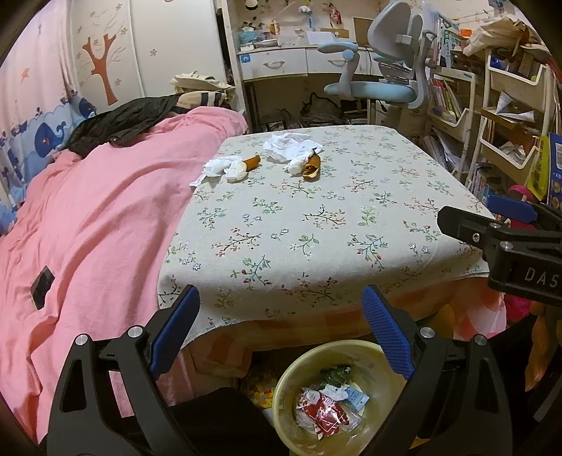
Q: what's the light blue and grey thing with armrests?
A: a desk chair
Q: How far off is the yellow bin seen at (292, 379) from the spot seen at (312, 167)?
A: about 36.2 cm
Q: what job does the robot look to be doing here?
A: clearing trash off the table into a bin
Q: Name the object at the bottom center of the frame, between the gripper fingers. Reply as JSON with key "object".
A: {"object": "trash bin"}
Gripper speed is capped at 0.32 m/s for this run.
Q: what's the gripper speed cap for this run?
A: 0.32 m/s
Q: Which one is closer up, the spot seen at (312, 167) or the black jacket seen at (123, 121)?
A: the spot seen at (312, 167)
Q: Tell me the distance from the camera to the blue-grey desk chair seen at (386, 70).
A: about 61.8 cm
